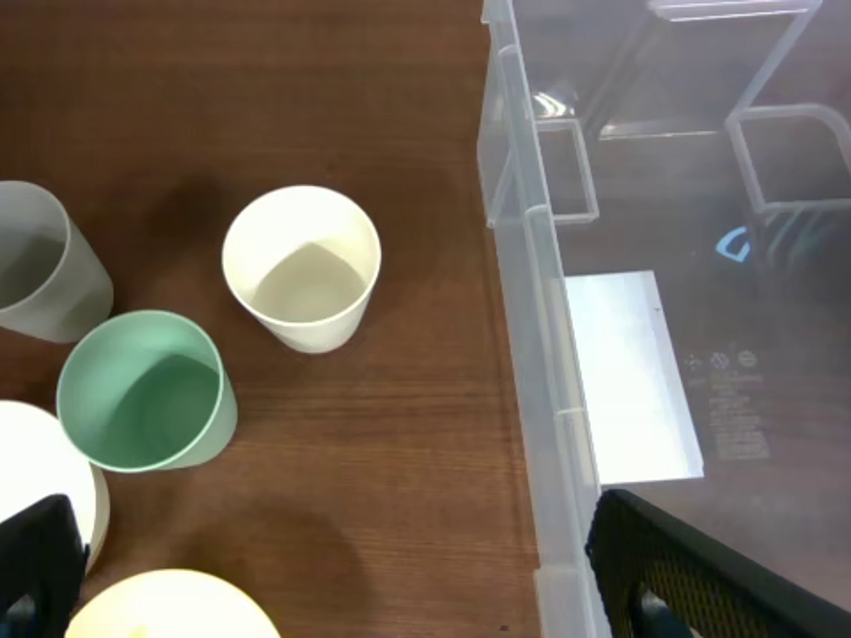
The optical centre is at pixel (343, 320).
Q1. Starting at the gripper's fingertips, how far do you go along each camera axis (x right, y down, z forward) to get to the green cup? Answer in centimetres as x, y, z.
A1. (-11.4, 0.8, 24.1)

